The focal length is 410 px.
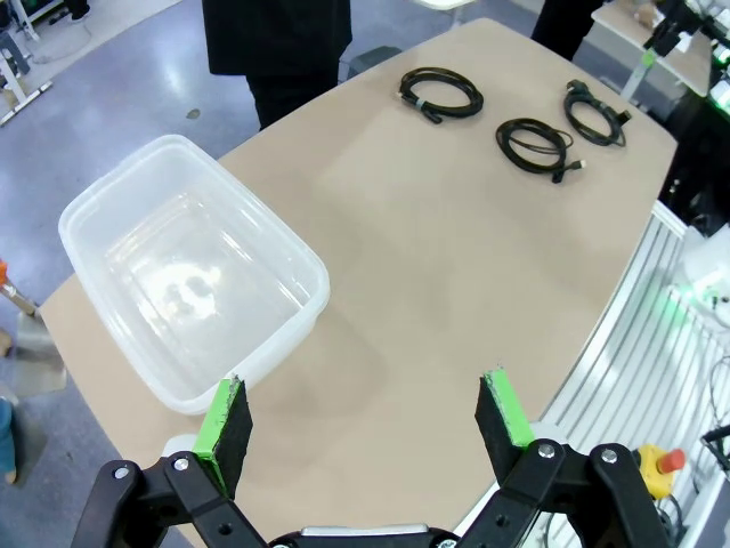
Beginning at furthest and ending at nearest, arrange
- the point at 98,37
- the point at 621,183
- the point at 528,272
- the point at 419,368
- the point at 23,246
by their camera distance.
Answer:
the point at 98,37 → the point at 23,246 → the point at 621,183 → the point at 528,272 → the point at 419,368

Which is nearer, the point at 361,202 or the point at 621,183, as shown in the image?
the point at 361,202

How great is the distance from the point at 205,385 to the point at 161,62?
2.586 m

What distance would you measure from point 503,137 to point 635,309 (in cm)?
43.2

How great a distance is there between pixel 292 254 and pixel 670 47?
0.752m

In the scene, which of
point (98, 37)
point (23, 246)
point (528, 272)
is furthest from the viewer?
point (98, 37)

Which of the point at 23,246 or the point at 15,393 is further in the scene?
the point at 23,246

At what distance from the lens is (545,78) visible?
2.613ft

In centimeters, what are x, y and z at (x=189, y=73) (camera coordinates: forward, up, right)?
(213.0, 125.3, -105.3)

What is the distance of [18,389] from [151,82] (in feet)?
6.162

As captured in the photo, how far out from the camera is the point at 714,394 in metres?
0.623

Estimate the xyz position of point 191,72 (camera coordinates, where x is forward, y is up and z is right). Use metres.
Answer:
(2.131, 1.261, -1.047)

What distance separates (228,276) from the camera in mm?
521

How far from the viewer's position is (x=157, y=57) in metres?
2.228

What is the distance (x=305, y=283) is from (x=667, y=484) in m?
0.649

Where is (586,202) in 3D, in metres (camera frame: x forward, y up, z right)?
(0.628, 0.134, 0.380)

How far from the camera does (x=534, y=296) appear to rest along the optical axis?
21.27 inches

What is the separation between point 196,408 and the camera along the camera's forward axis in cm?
33.9

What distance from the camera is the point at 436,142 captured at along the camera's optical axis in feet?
2.172

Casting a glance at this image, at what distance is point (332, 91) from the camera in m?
0.710

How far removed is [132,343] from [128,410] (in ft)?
0.459

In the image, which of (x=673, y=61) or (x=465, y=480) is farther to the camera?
(x=673, y=61)

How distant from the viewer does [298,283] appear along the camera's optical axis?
47.4cm
